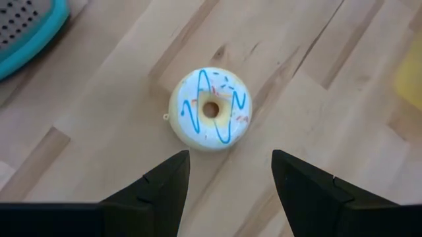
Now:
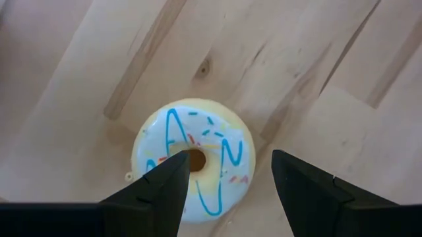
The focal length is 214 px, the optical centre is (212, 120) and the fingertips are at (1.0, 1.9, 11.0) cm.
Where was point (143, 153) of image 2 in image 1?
[182, 95]
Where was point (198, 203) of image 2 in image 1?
[215, 133]
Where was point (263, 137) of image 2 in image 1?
[256, 102]
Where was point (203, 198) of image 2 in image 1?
[218, 130]
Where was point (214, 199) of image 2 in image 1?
[225, 131]
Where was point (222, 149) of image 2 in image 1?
[233, 98]
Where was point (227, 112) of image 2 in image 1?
[236, 77]
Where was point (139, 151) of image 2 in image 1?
[179, 93]
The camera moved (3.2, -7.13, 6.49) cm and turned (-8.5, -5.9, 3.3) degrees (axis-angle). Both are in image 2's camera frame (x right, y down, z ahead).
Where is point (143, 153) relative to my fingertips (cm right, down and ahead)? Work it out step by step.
In image 1: (182, 95)
Lens distortion: small
Without the rotation = (182, 95) rotated by (8.5, 5.9, -3.3) degrees = (201, 64)
Shift in y = 64 - 153 = -89 px
Pixels from centre = 64 - 120 = -56 px
Depth = (focal length * move down - pixels from centre * move ahead) / shift = (214 * (-7.13) - (-56) * 6.49) / (-89) = (-1525.82 - (-363.44)) / (-89) = -1162.38 / (-89) = 13.1 cm
Right of the camera = (x - centre x) * depth / focal length = (143 - 212) * 13.1 / 214 = -4.2 cm
Down from the camera = (y - centre y) * depth / focal length = (153 - 120) * 13.1 / 214 = 2.0 cm
Offset = (right, down, depth) - fingertips = (-4.2, 2.0, 13.1) - (1.0, 1.9, 11.0) = (-5.2, 0.1, 2.1) cm
Would the fingertips close on that exact spot? no
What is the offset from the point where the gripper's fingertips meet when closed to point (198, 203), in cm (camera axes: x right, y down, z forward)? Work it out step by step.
In image 1: (215, 133)
Lens distortion: small
Without the rotation = (215, 133) rotated by (8.5, 5.9, -3.3) degrees = (237, 100)
Shift in y = 100 - 203 = -103 px
Pixels from centre = 100 - 120 = -20 px
Depth = (focal length * move down - pixels from centre * move ahead) / shift = (214 * (-7.13) - (-20) * 6.49) / (-103) = (-1525.82 - (-129.8)) / (-103) = -1396.02 / (-103) = 13.6 cm
Right of the camera = (x - centre x) * depth / focal length = (198 - 212) * 13.6 / 214 = -0.9 cm
Down from the camera = (y - centre y) * depth / focal length = (203 - 120) * 13.6 / 214 = 5.3 cm
Offset = (right, down, depth) - fingertips = (-0.9, 5.3, 13.6) - (1.0, 1.9, 11.0) = (-1.9, 3.4, 2.6) cm
Would the fingertips close on that exact spot? no
